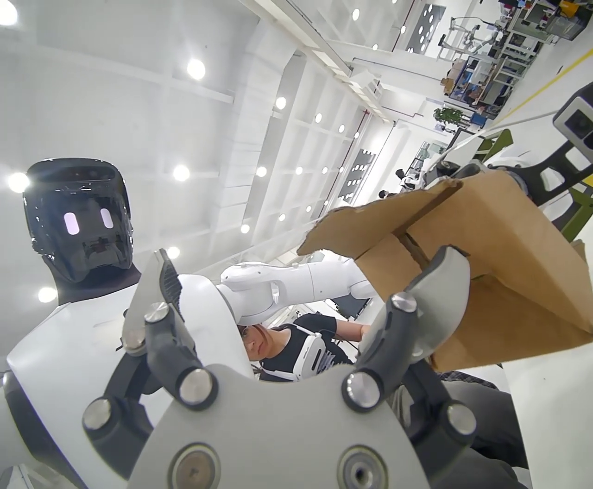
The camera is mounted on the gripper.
From where the picture was taken, the spot at [337, 170] is about 7.31 m away.
From where the picture was taken, the spot at [263, 69] is about 4.13 m away.
From where the picture was taken, the spot at [322, 196] is about 7.43 m away.
From where the picture was taken, the spot at [284, 107] is about 4.93 m away.
From where the picture was taken, the spot at [87, 151] is about 3.29 m away.
From where the picture was taken, the spot at [358, 15] is about 4.73 m away.
